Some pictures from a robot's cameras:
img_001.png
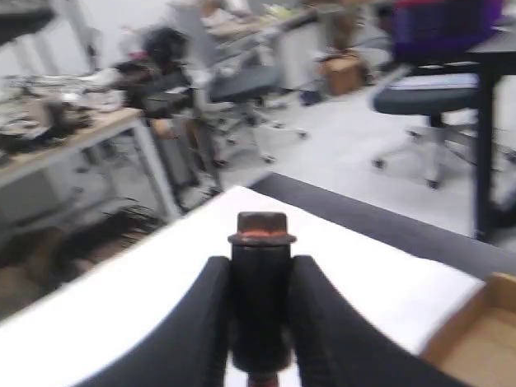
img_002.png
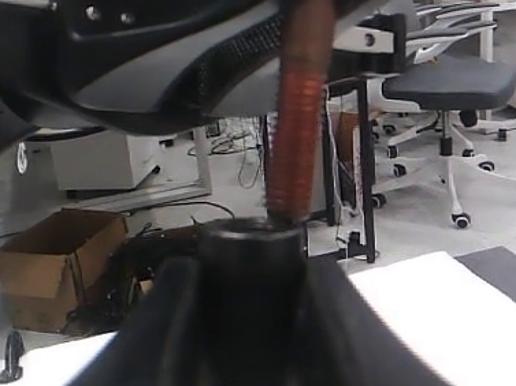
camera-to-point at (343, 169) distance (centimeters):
266.6
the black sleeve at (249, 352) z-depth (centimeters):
10.9
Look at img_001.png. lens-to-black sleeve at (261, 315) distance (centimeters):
10.8
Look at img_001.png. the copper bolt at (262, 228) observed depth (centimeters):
11.6
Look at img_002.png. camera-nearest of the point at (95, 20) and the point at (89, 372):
point at (89, 372)
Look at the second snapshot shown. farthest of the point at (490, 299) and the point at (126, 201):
point at (126, 201)
